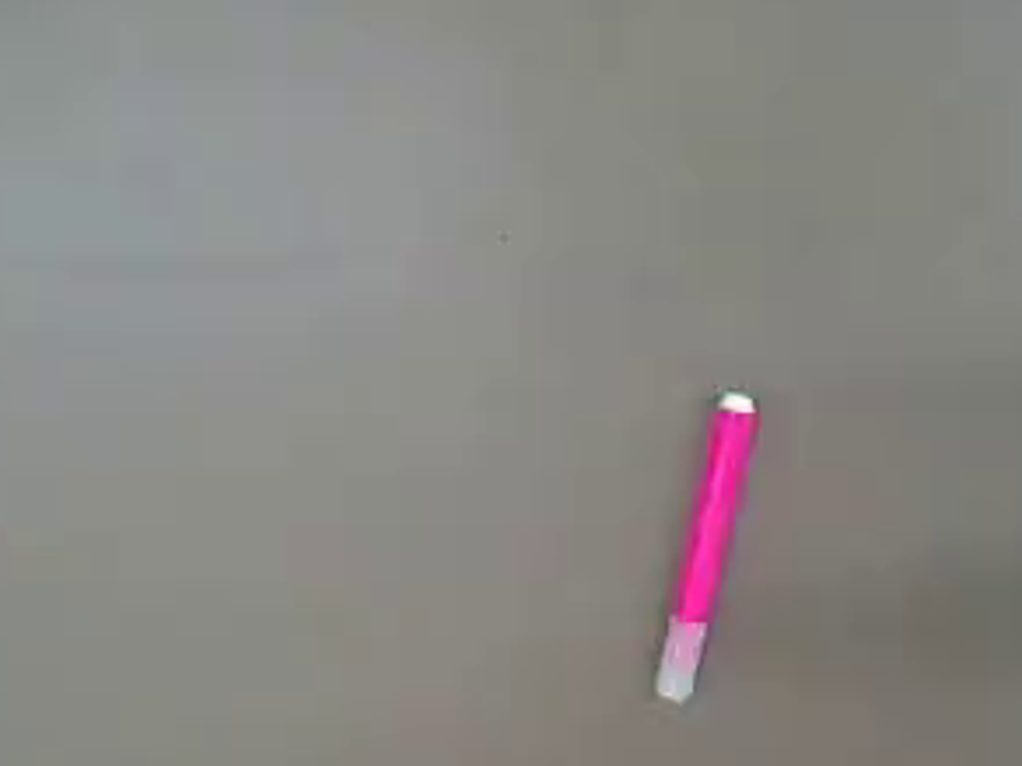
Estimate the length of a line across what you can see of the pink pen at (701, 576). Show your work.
Actual size ≈ 13.3 cm
Endpoints: (674, 702), (741, 394)
Apparent size = √((741 - 674)² + (702 - 394)²) = 315 px
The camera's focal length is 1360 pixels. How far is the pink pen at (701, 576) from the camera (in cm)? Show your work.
Distance from the camera = focal length × actual size / apparent size = 1360 × 13.3 / 315 = 57.4 cm
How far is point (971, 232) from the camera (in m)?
0.549
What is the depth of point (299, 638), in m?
0.592
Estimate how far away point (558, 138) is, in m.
0.549
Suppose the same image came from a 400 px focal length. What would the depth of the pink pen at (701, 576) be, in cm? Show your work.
Distance from the camera = focal length × actual size / apparent size = 400 × 13.3 / 315 = 16.9 cm
